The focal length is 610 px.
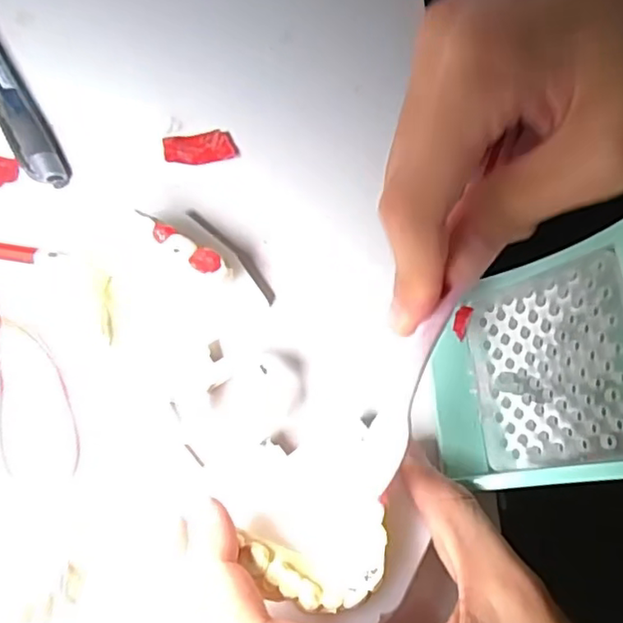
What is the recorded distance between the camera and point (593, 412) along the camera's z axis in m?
0.182

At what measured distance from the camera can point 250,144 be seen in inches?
10.53

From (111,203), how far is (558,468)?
0.202m

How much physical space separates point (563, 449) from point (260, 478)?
103mm

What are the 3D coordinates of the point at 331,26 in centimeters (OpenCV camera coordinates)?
(1.0, -12.6, 27.8)

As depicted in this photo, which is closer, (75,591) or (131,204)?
(75,591)

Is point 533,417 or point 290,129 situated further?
point 290,129

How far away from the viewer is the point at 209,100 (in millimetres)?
273

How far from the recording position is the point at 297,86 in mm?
274

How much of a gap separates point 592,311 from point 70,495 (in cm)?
20.2

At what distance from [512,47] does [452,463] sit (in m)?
0.138

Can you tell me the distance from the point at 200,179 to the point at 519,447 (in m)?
0.167

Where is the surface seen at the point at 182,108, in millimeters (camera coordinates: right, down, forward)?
(-54, -86, 274)

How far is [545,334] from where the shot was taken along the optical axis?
198mm

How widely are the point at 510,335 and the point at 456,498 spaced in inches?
2.35

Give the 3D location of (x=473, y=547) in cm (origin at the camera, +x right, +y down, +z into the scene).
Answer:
(5.0, 7.3, 18.3)

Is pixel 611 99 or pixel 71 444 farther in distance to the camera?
pixel 71 444

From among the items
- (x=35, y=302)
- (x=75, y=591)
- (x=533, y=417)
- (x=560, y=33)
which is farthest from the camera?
(x=35, y=302)

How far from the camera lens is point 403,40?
10.62 inches

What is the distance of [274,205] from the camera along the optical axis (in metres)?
0.259

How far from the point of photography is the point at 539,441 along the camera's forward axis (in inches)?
7.75

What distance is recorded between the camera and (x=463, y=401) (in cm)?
22.3

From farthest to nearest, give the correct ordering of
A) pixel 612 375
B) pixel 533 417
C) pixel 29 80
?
pixel 29 80
pixel 533 417
pixel 612 375
